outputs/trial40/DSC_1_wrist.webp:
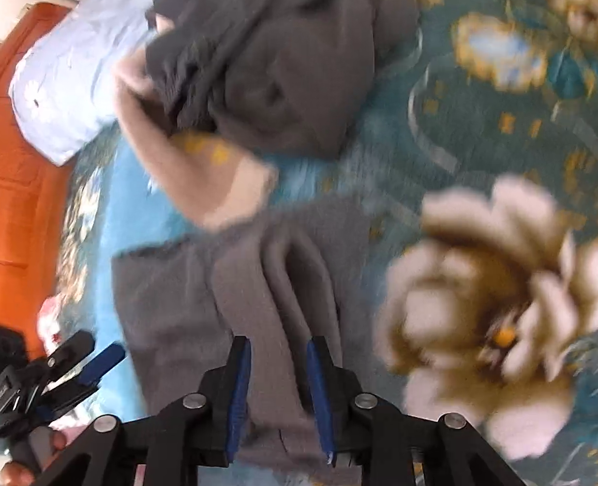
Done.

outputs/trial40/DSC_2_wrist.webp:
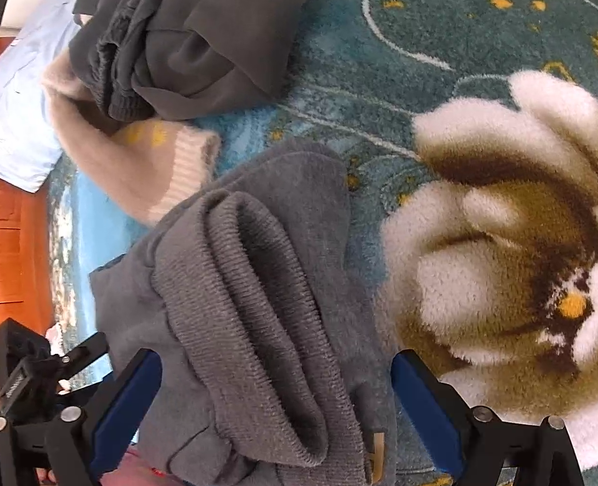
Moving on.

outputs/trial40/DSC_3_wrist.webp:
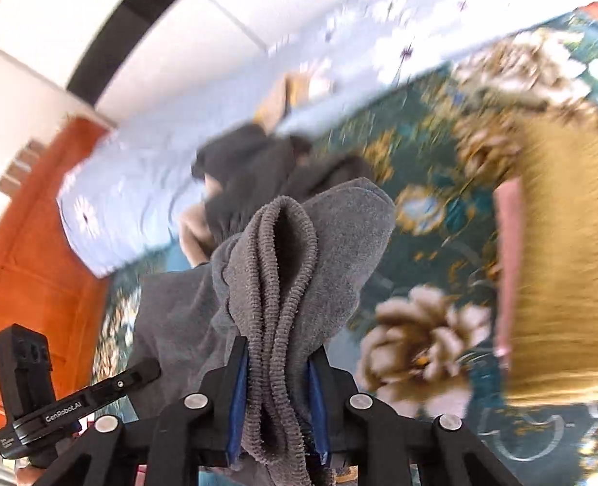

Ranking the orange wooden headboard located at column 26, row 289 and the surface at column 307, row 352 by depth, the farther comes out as the orange wooden headboard located at column 26, row 289.
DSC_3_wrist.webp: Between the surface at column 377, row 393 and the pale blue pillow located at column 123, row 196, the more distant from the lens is the pale blue pillow located at column 123, row 196.
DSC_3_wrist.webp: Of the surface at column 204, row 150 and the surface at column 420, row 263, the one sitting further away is the surface at column 204, row 150.
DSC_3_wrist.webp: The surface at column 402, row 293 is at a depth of thirty-five centimetres.
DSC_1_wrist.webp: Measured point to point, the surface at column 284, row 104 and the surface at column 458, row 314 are twenty centimetres apart.
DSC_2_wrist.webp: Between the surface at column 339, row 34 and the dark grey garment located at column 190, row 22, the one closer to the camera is the surface at column 339, row 34.
